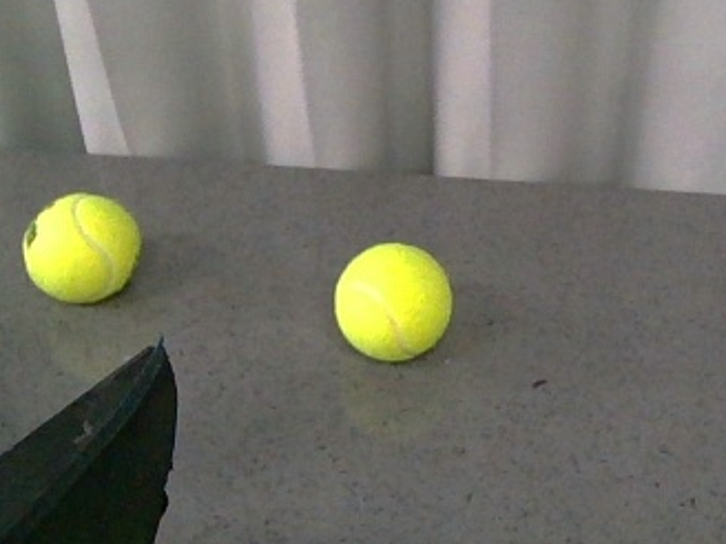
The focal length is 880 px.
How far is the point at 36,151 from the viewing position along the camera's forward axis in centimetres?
76.5

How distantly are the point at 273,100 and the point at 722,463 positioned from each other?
1.431 ft

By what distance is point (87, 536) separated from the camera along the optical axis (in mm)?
86

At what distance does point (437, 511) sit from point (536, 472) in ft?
0.183

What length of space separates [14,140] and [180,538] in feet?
1.621

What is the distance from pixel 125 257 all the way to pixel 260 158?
0.214 meters

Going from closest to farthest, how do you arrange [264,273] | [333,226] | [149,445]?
[149,445], [264,273], [333,226]

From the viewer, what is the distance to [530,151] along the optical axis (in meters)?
0.692

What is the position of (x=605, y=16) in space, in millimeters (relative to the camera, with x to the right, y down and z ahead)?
(182, -192, 634)

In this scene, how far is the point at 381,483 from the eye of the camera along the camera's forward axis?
458 mm

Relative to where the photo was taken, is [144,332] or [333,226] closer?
[144,332]

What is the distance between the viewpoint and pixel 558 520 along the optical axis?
431 mm

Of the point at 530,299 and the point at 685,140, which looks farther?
the point at 685,140

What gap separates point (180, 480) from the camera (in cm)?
46.8

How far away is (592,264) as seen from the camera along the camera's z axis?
0.598 m

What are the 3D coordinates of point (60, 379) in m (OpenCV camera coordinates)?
(-0.172, 0.060, 0.537)

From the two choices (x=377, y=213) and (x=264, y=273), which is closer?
(x=264, y=273)

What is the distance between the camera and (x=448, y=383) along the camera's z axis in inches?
20.12

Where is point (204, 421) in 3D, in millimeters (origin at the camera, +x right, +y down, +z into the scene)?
(-85, 80, 501)

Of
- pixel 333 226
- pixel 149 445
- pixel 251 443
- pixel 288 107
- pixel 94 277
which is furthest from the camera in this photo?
pixel 288 107

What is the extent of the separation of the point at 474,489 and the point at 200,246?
11.25 inches

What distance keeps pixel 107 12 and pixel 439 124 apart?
0.269 meters

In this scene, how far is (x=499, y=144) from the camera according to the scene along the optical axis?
0.680 metres
